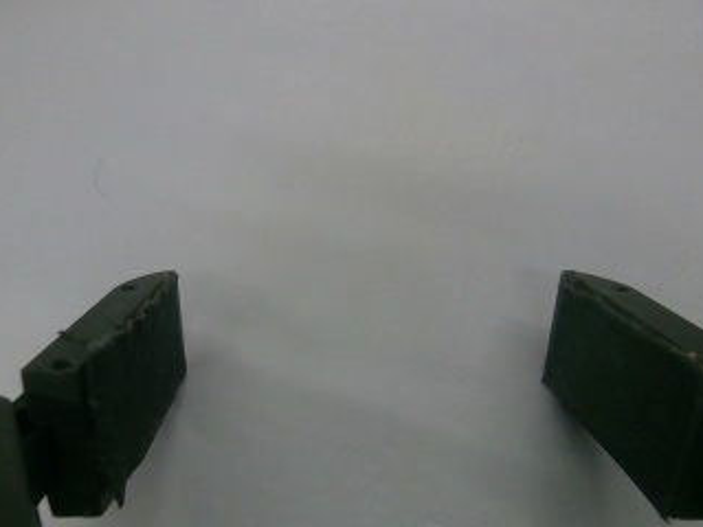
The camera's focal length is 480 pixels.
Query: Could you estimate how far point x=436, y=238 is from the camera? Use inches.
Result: 4.8
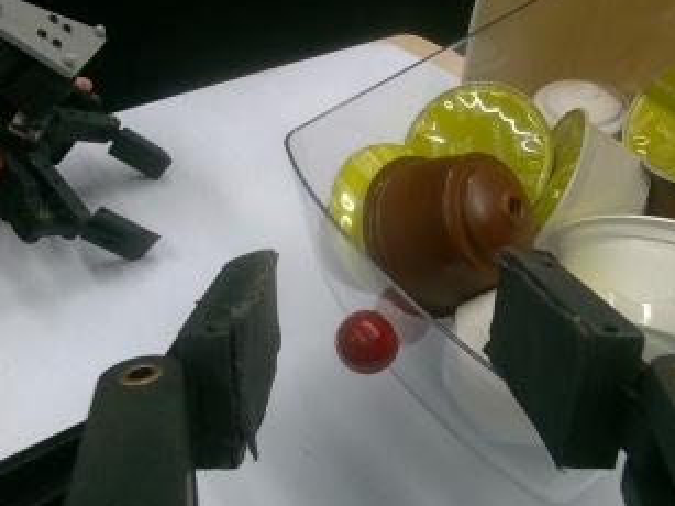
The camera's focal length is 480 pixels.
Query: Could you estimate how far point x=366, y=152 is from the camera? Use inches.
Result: 6.0
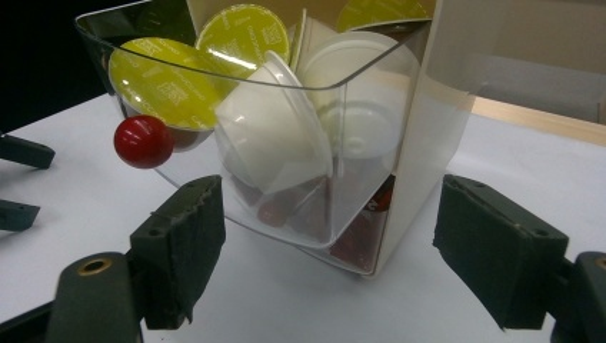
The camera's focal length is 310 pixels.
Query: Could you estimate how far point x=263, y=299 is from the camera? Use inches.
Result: 7.9
